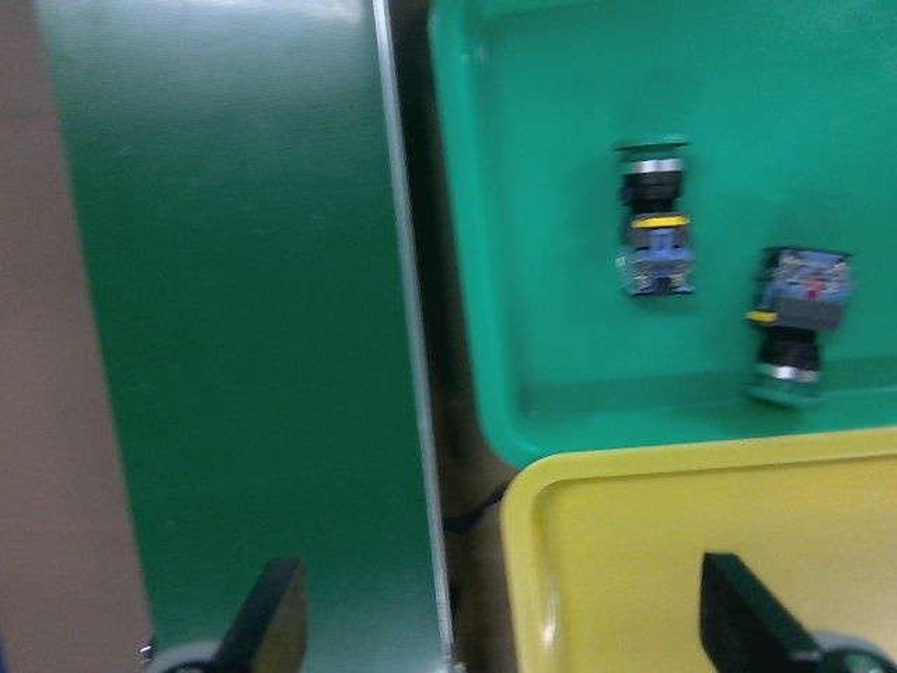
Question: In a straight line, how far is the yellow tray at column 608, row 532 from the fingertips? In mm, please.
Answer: About 229 mm from the yellow tray at column 608, row 532.

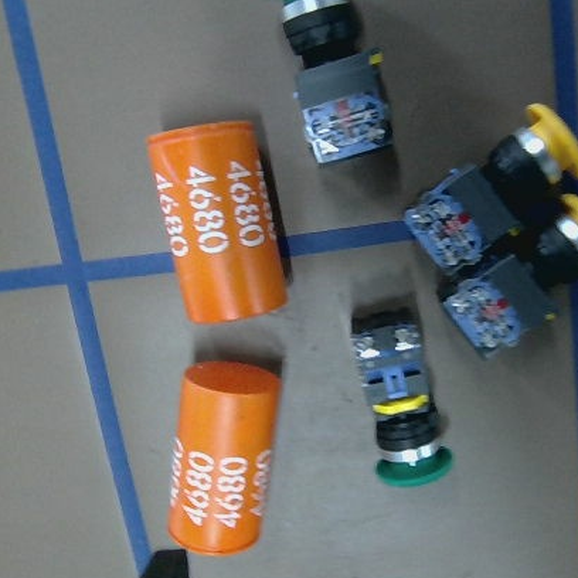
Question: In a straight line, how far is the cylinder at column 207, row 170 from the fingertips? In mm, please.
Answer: About 166 mm from the cylinder at column 207, row 170.

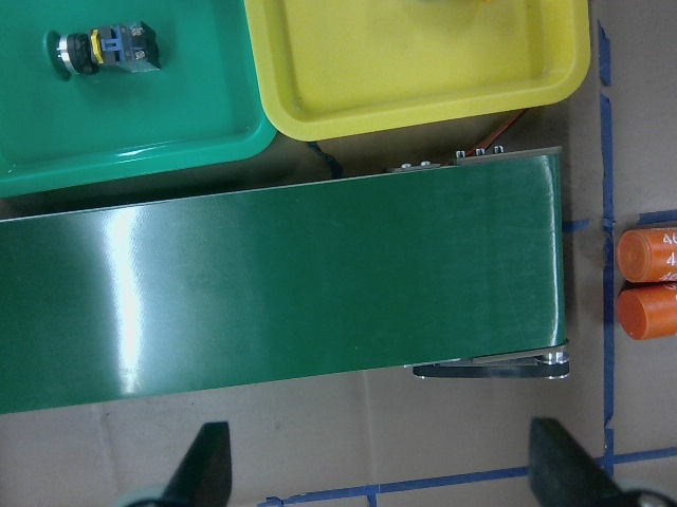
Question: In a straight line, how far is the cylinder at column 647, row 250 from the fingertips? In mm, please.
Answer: About 355 mm from the cylinder at column 647, row 250.

